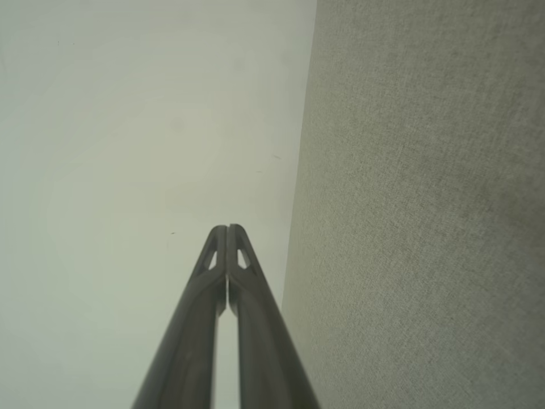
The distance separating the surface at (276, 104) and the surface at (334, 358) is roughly 0.40 m.
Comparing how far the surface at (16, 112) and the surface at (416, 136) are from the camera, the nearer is the surface at (416, 136).
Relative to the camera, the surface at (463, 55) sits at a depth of 0.16 m.
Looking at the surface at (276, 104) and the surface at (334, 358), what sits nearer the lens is the surface at (334, 358).
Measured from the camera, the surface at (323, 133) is 0.33 m away.
